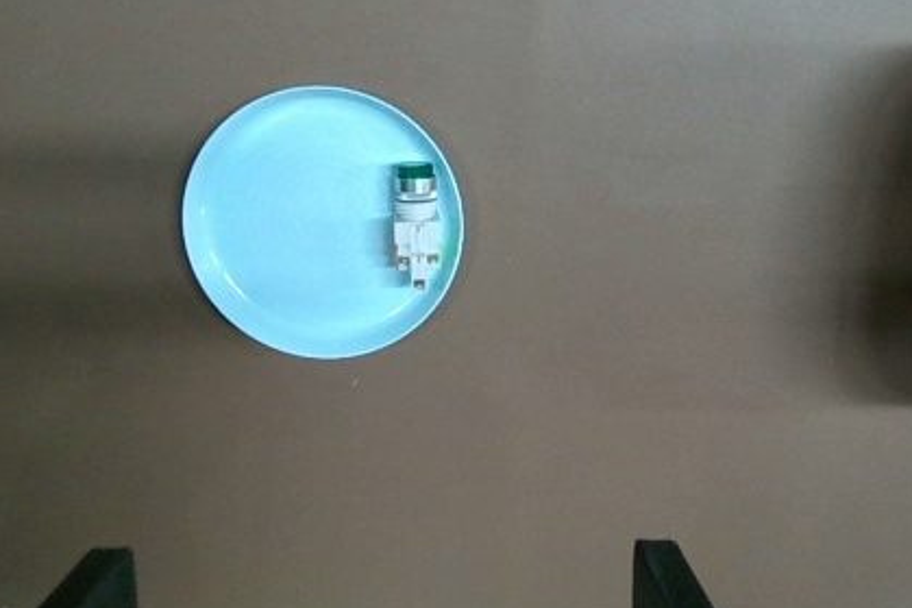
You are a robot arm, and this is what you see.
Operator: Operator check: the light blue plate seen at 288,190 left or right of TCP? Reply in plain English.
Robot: The light blue plate seen at 288,190 lies to the gripper's left.
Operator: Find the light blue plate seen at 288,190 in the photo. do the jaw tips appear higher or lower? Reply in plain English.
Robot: In the photo, the jaw tips appear lower than the light blue plate seen at 288,190.
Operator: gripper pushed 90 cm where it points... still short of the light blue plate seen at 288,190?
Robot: No
